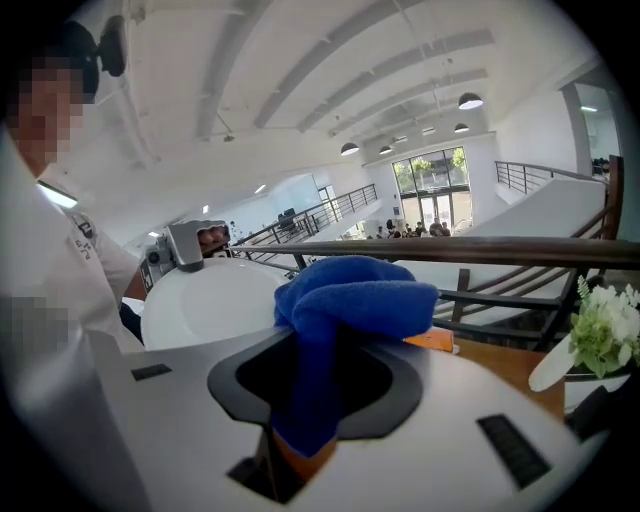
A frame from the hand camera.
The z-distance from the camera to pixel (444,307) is 6.7 ft.
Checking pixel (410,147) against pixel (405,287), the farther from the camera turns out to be pixel (410,147).
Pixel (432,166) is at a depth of 16.5 ft.
